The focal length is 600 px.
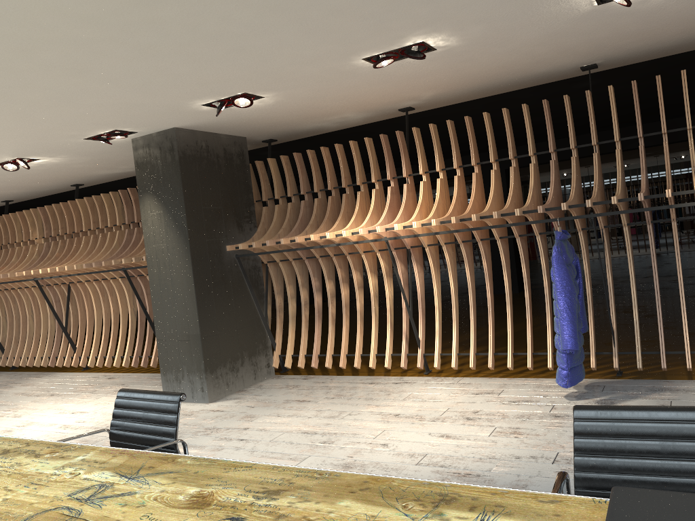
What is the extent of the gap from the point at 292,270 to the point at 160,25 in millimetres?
4084

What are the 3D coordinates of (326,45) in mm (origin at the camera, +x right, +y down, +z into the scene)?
(-144, -1374, 4044)

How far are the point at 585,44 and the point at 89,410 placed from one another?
5.89 meters

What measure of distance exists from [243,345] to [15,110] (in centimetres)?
318

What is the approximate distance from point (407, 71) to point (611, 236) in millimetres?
8165

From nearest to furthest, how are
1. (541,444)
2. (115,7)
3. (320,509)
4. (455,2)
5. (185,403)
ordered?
(320,509), (115,7), (455,2), (541,444), (185,403)

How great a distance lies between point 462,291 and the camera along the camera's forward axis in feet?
43.1

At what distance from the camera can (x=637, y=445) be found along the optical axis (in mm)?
1785

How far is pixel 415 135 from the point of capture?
19.9 feet

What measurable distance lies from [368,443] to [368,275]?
8.04 feet

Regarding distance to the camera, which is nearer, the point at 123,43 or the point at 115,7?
the point at 115,7

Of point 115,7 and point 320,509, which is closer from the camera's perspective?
point 320,509

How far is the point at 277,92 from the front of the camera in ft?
16.8

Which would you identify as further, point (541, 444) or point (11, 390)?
point (11, 390)

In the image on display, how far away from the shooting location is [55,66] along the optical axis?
151 inches

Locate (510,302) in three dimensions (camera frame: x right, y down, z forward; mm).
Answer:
(1570, 501, 5790)

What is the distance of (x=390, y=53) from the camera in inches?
173

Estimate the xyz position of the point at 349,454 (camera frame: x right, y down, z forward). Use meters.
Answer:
(0.01, 1.40, 4.12)

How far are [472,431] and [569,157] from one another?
8490 millimetres

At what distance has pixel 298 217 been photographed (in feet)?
23.0

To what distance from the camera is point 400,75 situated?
5035 mm

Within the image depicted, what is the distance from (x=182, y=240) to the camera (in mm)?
6032

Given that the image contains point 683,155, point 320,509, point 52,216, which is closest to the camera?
point 320,509
